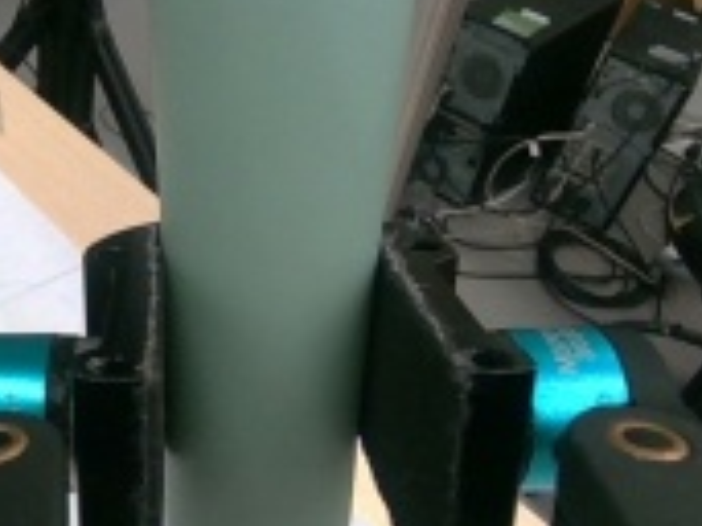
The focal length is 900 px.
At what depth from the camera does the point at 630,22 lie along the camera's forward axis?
183.1 cm

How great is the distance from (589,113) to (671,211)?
632 mm

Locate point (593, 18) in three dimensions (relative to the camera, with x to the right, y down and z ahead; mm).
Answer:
(434, -454, 1781)

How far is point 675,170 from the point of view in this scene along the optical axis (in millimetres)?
2133

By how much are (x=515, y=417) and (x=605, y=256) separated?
5.903 feet

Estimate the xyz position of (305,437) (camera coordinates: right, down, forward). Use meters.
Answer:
(-0.005, 0.018, 0.093)

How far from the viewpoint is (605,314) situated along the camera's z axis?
168.5 centimetres

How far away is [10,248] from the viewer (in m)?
0.53

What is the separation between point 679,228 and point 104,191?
2.559 feet

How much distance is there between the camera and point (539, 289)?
1.73 meters

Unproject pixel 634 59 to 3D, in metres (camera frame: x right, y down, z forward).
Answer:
(0.486, -0.361, 1.715)

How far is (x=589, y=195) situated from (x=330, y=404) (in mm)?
1790

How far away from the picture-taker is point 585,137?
1.76 meters

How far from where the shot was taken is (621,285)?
1.76m

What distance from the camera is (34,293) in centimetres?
50.3

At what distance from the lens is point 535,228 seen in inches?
73.54
